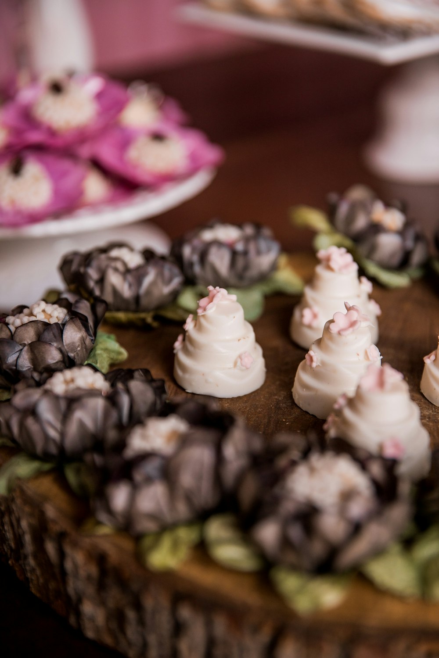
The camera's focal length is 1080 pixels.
**Question:** Quick check: width of the dark chocolate flower candy at column 324, row 505? [centimetres]
**Answer:** around 6.1 centimetres

**Question:** Out of the sugar pearl topping at column 329, row 481 and the white chocolate swirl at column 333, row 370, which one is the farther away?
**Answer:** the white chocolate swirl

**Question:** Figure out the length of the sugar pearl topping at column 329, row 481. [centimetres]
**Answer:** around 3.2 centimetres

**Question:** So how far away from us is the green fondant leaf at column 309, row 589 in this picture? [centimetres]
**Answer:** around 37.9 centimetres

**Question:** What does the white chocolate swirl at column 333, row 370 measure lengthwise? [centimetres]
**Answer:** around 4.6 centimetres

**Question:** How far away does the white chocolate mini cake at column 384, row 421 sit from the point where this was shot? [centimetres]
**Answer:** around 42.7 centimetres

